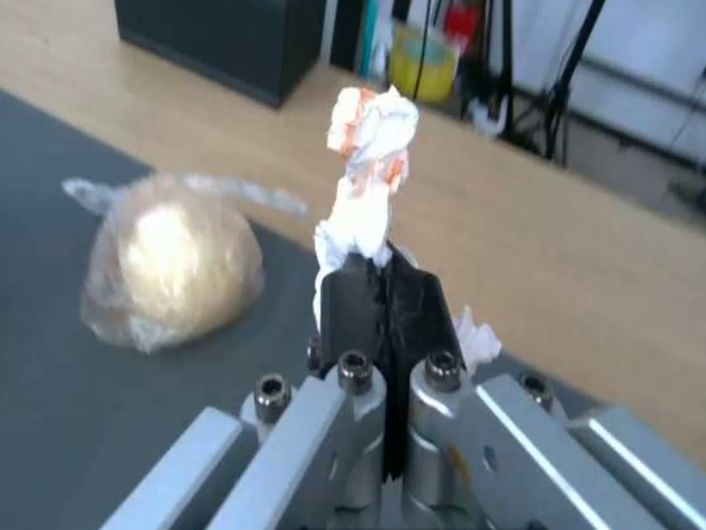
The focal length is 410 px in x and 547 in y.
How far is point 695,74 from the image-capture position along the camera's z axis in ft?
8.45

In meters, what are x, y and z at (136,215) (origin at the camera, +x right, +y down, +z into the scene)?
(-0.129, -0.022, 0.239)

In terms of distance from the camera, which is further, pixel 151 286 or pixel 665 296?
pixel 665 296

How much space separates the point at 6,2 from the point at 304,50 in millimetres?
334

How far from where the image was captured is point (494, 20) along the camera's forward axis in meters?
2.42

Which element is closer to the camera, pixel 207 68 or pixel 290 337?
pixel 290 337

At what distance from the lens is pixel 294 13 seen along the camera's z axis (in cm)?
40.6

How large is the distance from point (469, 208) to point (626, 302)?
0.16 meters

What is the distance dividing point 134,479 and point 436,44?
0.75 metres

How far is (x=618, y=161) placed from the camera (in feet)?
8.20

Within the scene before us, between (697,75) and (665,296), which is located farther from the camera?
(697,75)

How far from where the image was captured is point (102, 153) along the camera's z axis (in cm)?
34.3

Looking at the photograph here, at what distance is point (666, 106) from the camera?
2.63 m

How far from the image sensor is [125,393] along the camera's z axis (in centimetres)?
23.2

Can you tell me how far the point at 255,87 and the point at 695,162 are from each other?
10.711 ft

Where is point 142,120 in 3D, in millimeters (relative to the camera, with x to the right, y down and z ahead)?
(-201, -104, 383)

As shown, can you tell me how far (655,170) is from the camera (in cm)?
254.7

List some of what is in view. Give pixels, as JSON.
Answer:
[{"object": "tissue", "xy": [369, 160]}]
